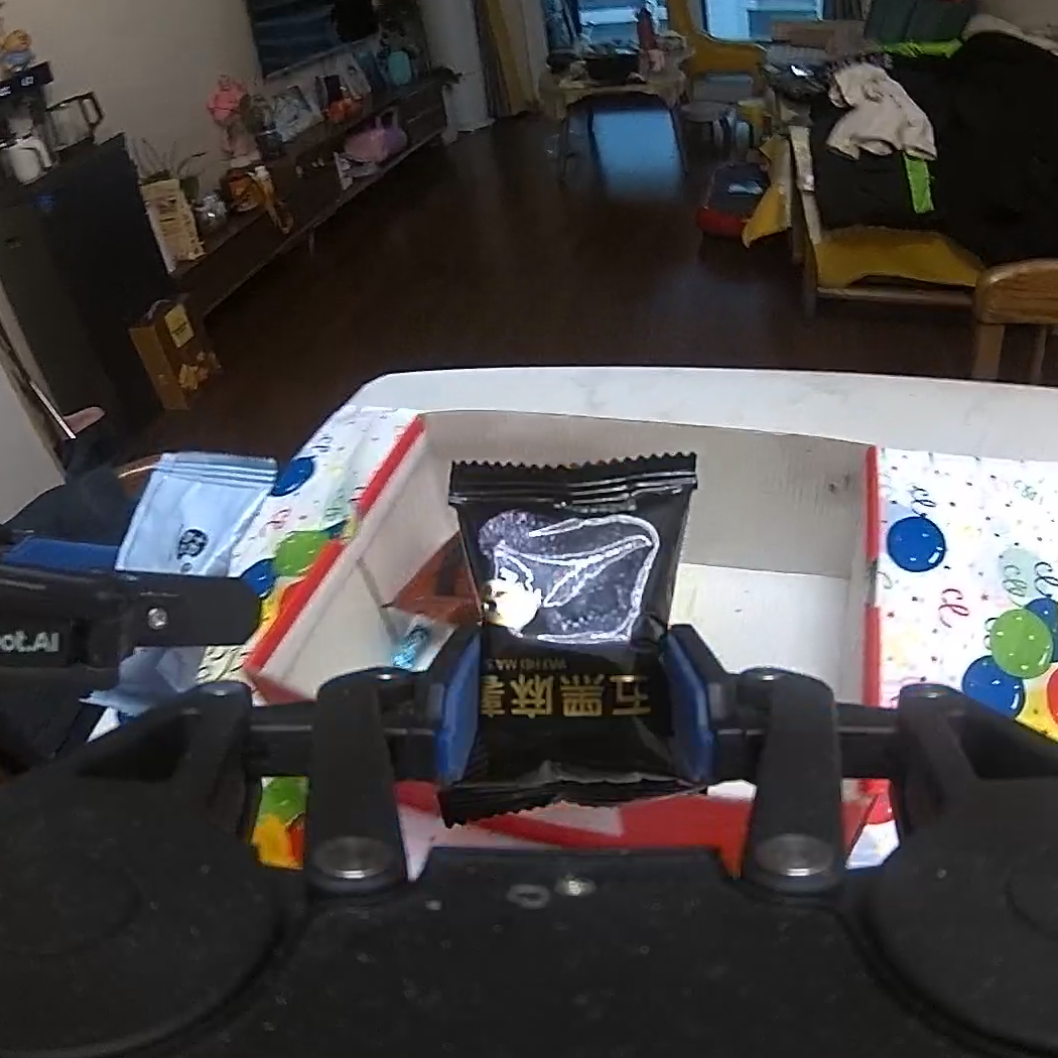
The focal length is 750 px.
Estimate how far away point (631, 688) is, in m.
0.134
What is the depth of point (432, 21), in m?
4.000
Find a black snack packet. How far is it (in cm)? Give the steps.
Pixel: (568, 550)
Edges: (567, 800), (569, 466)
Size in the image = sqrt((569 - 567)^2 + (800 - 466)^2) = 334 px
Actual size: about 6.5 cm
Depth = focal length * actual size / size in the image = 750 * 6.5 / 334 = 14.6 cm
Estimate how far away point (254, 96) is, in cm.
291.5
